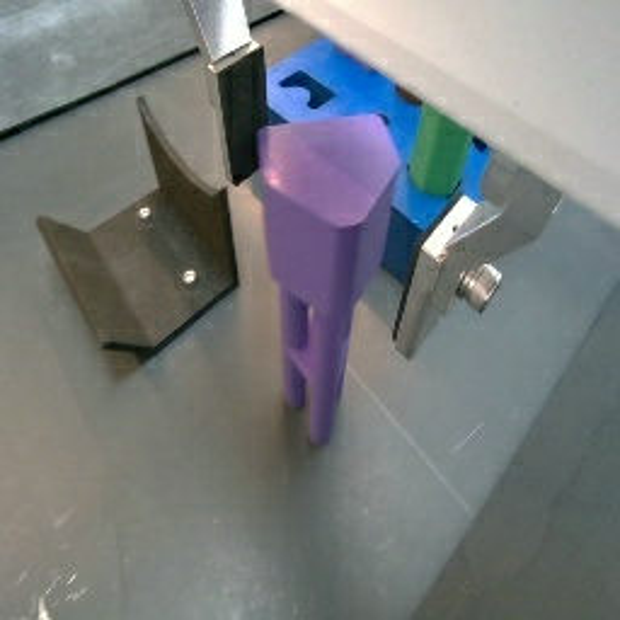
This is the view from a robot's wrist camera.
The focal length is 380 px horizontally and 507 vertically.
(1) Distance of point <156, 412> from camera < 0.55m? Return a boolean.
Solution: true
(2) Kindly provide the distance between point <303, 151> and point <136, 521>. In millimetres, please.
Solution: 190mm
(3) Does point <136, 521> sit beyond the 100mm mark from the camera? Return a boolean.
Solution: true
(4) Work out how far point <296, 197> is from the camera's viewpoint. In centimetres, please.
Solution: 13.3cm
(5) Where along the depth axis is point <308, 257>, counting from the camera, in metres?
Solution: 0.143m
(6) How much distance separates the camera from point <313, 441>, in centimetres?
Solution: 24.7cm
